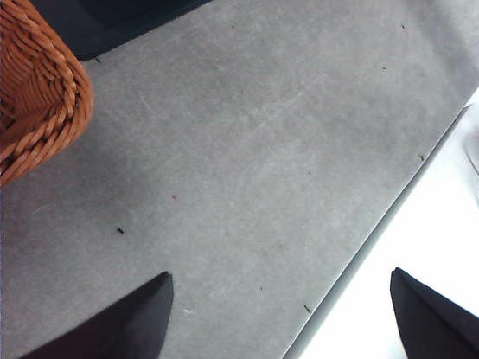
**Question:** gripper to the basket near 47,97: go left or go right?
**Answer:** Left

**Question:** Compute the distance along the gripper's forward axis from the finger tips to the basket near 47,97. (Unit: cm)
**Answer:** 11.6 centimeters

